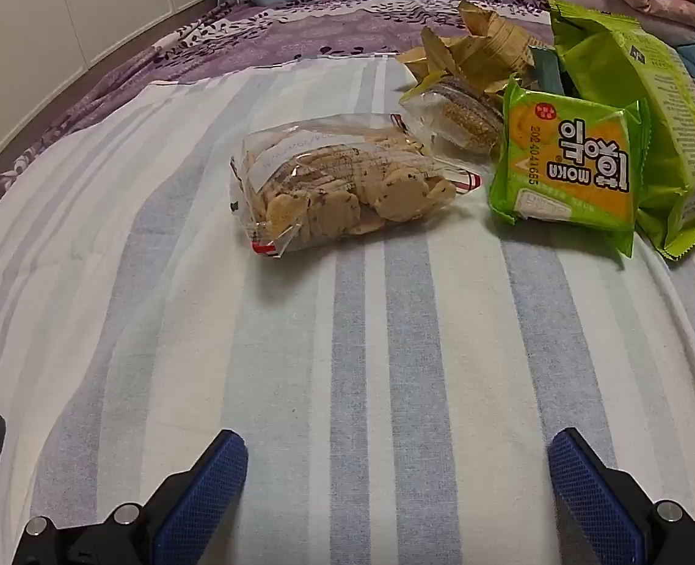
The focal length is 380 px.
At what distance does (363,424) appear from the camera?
111 mm

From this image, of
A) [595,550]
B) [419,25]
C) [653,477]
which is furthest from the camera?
[419,25]

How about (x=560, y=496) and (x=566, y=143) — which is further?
(x=566, y=143)

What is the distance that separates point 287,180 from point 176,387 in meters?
0.088

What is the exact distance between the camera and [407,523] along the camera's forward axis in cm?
9.0

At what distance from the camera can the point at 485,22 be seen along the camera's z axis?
0.640 feet

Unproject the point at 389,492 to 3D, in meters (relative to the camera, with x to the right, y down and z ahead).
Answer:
(0.011, 0.061, 0.097)

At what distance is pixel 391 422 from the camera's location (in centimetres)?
11.0

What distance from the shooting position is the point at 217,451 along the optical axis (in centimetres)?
9.6

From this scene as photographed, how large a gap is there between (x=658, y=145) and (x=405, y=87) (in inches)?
8.43

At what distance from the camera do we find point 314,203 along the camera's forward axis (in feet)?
0.458

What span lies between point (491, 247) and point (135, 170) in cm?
25.5

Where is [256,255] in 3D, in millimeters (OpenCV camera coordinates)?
(-40, -12, 162)

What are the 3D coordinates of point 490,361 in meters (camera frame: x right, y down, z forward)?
(0.048, 0.026, 0.118)

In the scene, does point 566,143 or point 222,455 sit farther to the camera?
point 566,143

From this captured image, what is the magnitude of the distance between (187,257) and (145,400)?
0.230 ft

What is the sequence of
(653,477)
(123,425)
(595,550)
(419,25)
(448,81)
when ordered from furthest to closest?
(419,25), (448,81), (123,425), (653,477), (595,550)

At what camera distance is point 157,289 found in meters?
0.159

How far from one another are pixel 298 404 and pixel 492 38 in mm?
227

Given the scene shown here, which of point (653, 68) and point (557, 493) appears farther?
point (653, 68)

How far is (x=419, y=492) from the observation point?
0.095 metres

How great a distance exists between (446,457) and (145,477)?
105 mm

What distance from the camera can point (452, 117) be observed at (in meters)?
0.183
